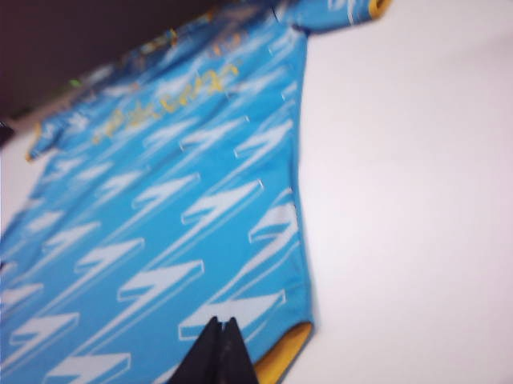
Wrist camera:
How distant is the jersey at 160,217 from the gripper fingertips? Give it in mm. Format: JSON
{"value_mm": 305}
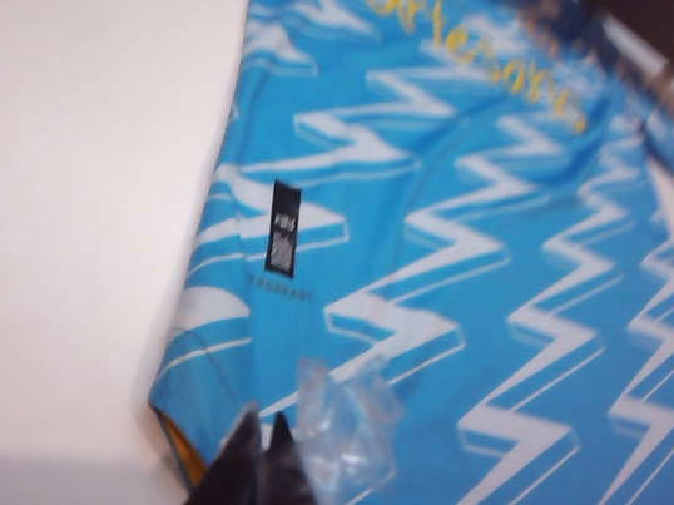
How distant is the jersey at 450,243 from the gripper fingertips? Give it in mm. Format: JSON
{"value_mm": 275}
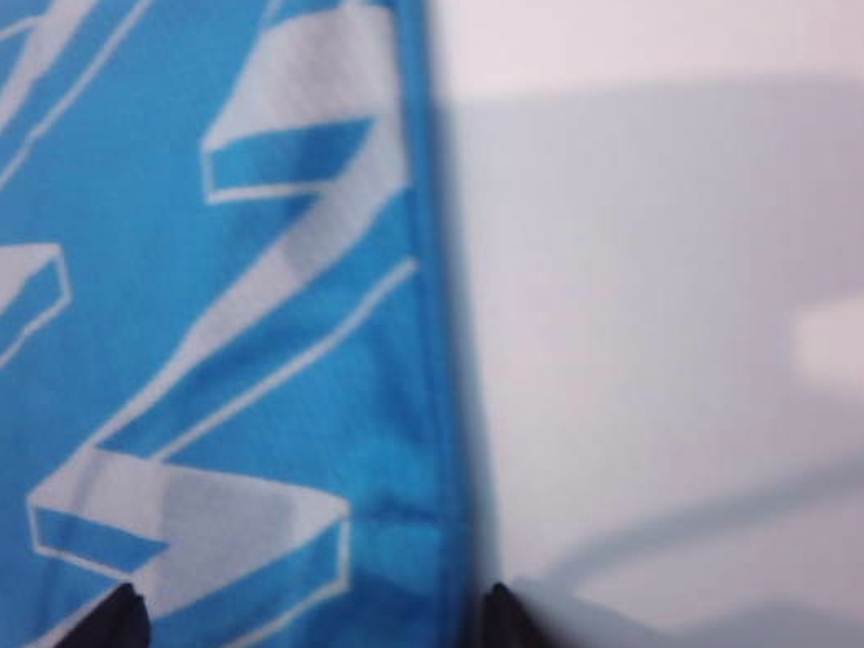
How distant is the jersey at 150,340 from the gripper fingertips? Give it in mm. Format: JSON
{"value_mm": 73}
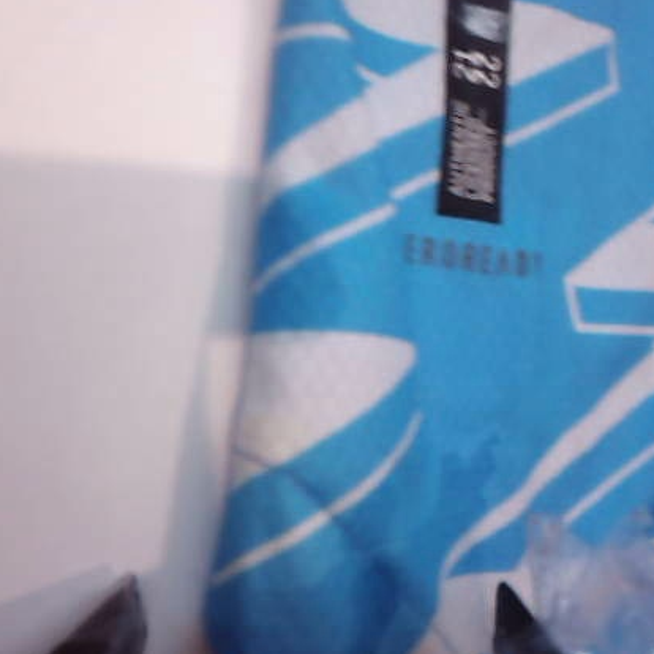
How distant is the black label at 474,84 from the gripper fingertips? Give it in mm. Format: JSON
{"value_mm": 96}
